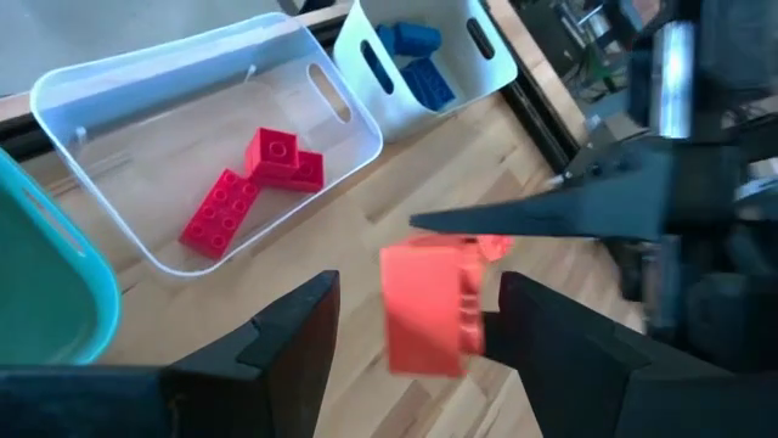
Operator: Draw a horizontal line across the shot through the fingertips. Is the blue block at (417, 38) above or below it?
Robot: above
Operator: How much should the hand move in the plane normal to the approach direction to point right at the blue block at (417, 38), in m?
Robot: right: 0.019 meters, up: 0.102 meters
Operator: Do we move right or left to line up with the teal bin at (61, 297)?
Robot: left
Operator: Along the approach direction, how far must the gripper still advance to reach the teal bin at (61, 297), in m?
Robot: about 0.115 meters
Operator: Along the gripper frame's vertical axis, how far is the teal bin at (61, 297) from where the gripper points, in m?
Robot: down: 0.071 meters
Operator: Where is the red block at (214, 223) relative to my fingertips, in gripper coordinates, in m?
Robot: left: 0.142 meters, down: 0.044 meters, forward: 0.176 meters
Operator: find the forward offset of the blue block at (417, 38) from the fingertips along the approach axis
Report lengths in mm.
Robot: about 409 millimeters
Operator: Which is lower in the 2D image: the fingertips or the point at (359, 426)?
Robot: the point at (359, 426)
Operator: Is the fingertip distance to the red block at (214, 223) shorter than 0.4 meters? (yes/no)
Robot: yes
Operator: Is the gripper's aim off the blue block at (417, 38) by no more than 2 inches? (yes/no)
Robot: no
